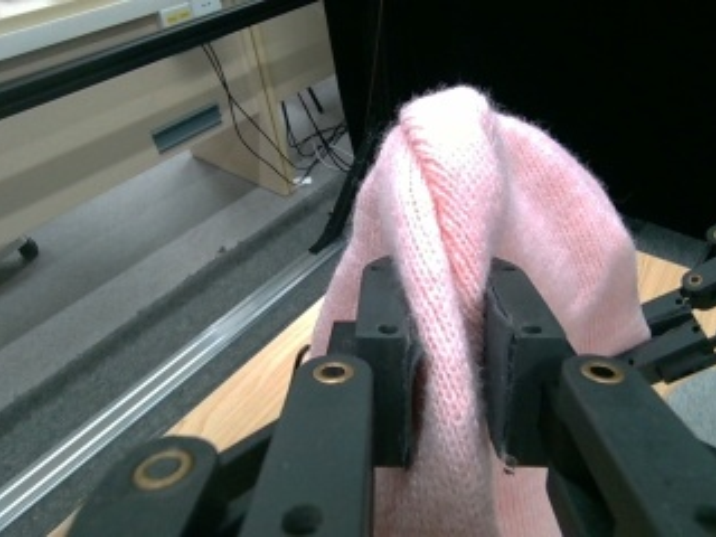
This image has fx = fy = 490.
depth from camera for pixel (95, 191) Looks like 124.3 cm.
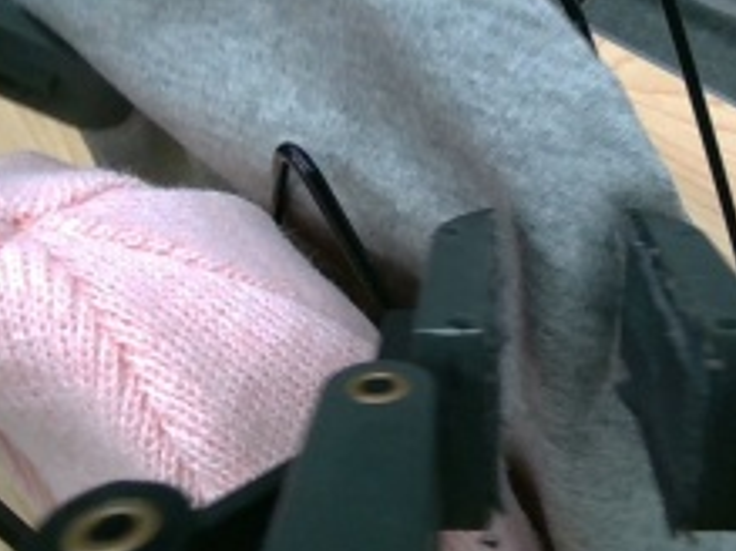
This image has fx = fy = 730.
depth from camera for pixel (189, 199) Looks like 11.6 cm.
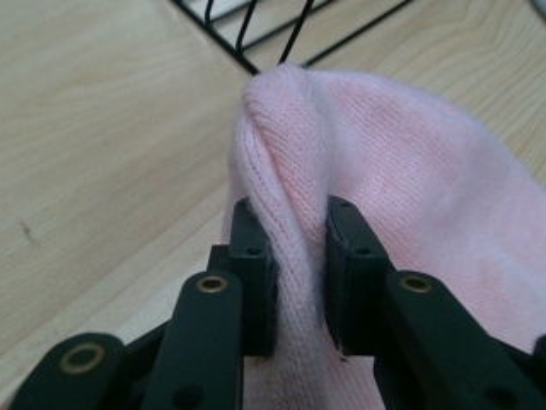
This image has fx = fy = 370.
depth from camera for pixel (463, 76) Looks like 22.8 cm.
